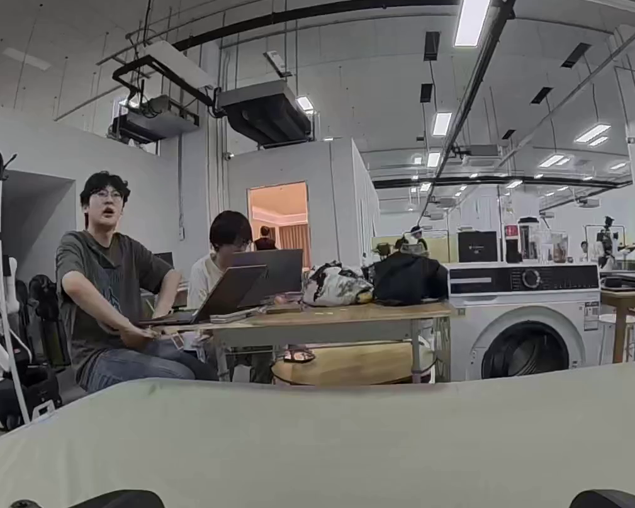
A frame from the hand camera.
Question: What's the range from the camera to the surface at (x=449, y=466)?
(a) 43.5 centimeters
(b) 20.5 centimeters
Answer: a

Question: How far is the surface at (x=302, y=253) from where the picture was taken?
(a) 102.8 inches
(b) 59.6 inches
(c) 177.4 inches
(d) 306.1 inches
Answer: b

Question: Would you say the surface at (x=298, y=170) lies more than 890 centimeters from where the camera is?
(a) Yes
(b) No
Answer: b

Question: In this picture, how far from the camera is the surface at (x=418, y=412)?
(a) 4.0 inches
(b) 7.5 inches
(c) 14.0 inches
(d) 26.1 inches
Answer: d

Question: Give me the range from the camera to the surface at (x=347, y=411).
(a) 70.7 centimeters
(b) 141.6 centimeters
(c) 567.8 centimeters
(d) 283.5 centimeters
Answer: a

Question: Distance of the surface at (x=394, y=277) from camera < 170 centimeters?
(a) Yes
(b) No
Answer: a

